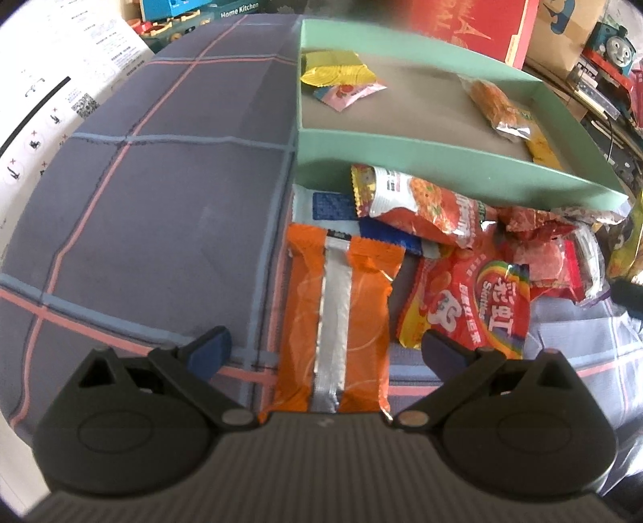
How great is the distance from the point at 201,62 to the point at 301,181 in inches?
10.49

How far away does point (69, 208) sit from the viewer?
17.8cm

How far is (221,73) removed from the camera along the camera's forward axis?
0.285 meters

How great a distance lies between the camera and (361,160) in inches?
7.16

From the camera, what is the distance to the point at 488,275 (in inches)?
6.57

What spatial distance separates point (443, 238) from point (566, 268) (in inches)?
4.24

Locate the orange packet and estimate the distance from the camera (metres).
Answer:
(337, 322), 0.143 metres

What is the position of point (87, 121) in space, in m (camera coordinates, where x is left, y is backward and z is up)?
(0.263, -0.227, 0.152)

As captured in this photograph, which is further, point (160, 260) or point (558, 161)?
point (558, 161)

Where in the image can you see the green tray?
[402, 151]

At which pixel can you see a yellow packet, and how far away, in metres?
(335, 70), 0.242 metres

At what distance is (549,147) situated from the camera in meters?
0.276

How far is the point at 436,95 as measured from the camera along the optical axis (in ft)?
0.989

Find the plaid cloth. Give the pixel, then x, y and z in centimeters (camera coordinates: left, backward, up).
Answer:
(160,200), at (11.9, -19.2, 4.2)

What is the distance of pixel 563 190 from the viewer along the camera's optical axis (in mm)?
203

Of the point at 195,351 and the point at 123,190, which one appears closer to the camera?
the point at 195,351

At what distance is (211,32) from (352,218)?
436 millimetres

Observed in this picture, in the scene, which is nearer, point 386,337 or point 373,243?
point 386,337

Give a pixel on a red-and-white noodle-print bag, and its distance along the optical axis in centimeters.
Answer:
(418, 205), 17.8 centimeters

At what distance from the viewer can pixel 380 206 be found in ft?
0.555

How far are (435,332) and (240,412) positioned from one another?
96 mm

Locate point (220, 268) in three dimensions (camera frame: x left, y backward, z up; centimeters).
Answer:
(6.3, -17.3, -0.6)
